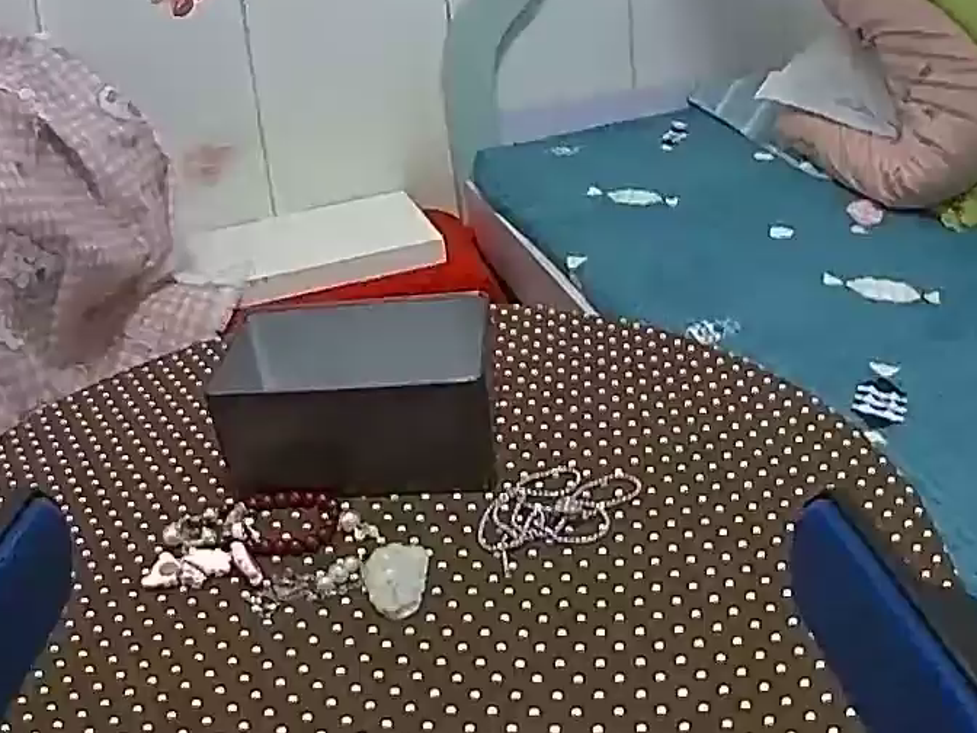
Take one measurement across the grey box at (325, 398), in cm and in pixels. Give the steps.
Real size ≈ 14.0 cm
Edge pixels: (208, 404), (489, 392)
Apparent size = √((489 − 208)² + (404 − 392)²) = 281 px
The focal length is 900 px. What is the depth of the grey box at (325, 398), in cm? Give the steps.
Depth = focal length × real size ÷ apparent size = 900 × 14.0 ÷ 281 = 44.8 cm
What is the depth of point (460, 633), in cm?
35.6
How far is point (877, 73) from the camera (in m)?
1.399
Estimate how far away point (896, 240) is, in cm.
125.2
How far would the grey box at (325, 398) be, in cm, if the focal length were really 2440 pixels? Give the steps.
Depth = focal length × real size ÷ apparent size = 2440 × 14.0 ÷ 281 = 121.6 cm
